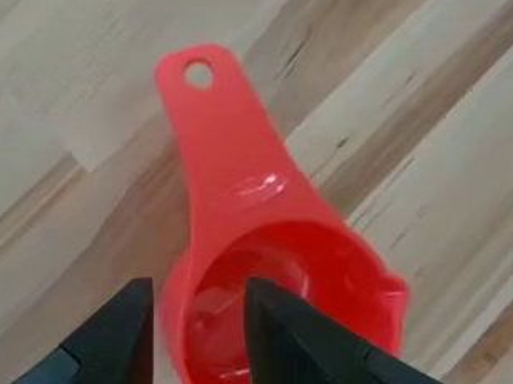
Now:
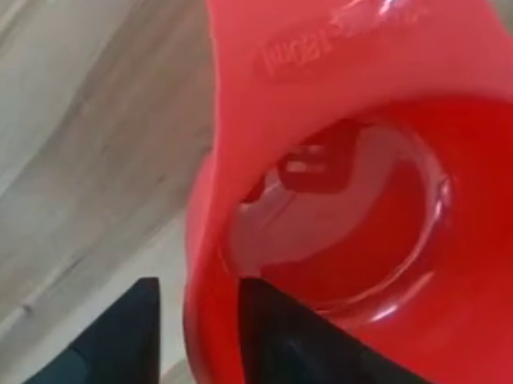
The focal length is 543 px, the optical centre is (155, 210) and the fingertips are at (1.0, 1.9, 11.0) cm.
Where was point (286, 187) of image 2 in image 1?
[222, 289]
